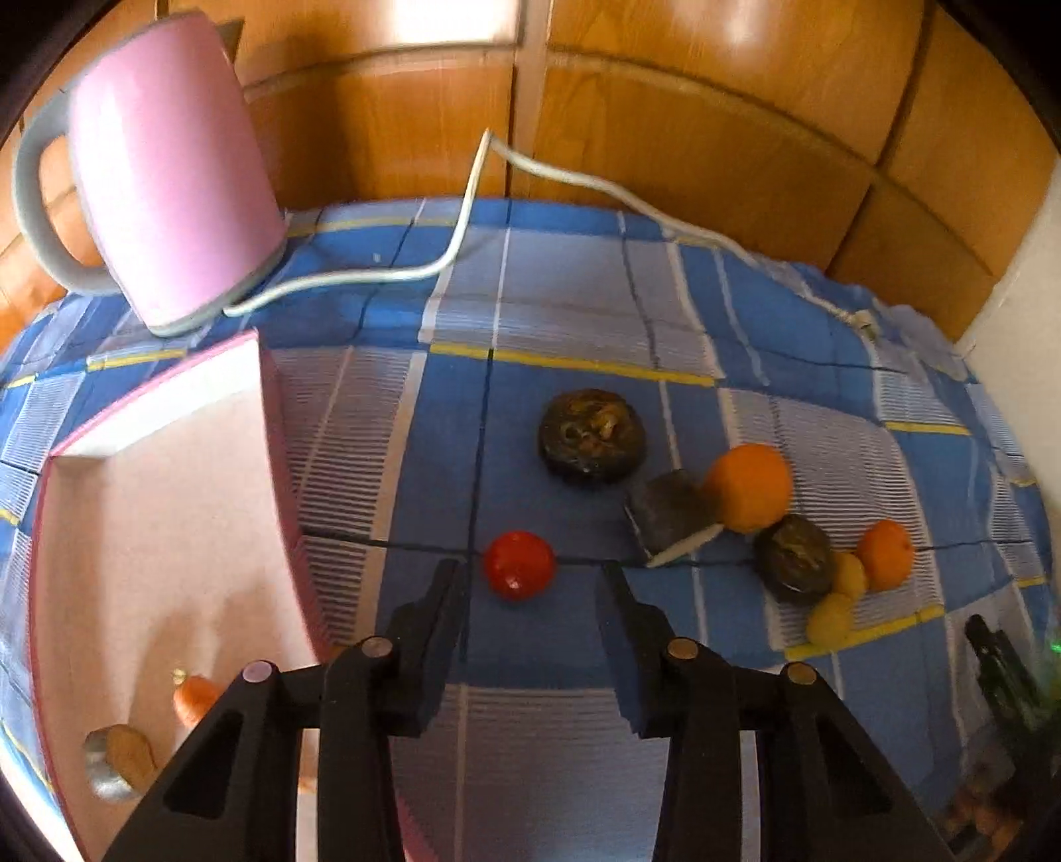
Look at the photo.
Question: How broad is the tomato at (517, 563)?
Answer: ~2.5 cm.

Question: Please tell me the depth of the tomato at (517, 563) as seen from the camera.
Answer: ~13.6 cm.

